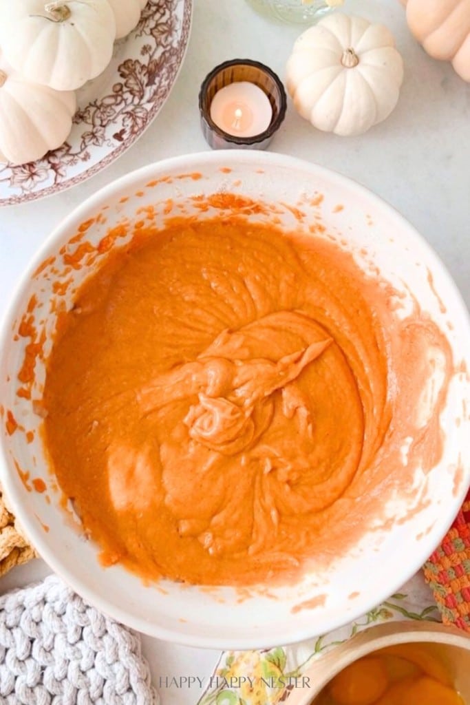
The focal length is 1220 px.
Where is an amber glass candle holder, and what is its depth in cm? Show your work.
Location: (235, 77)
Opposite edges: (223, 149), (257, 61)
Apparent size = sqrt((257 - 223)**2 + (149 - 61)**2) = 94 px
Physical size ~ 5.9 cm
Depth = focal length * physical size / apparent size = 1220 * 5.9 / 94 = 76.6 cm
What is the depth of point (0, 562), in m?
0.772
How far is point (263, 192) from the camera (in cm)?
74.5
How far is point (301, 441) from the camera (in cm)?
77.4
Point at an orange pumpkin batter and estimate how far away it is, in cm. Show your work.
Location: (238, 403)
Opposite edges: (47, 434), (449, 370)
Apparent size = sqrt((449 - 47)**2 + (434 - 370)**2) = 407 px
Physical size ~ 25.7 cm
Depth = focal length * physical size / apparent size = 1220 * 25.7 / 407 = 77.0 cm
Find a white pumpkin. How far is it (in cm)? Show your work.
Location: (344, 74)
Opposite edges: (336, 133), (352, 18)
Apparent size = sqrt((352 - 336)**2 + (133 - 18)**2) = 116 px
Physical size ~ 7.2 cm
Depth = focal length * physical size / apparent size = 1220 * 7.2 / 116 = 75.7 cm
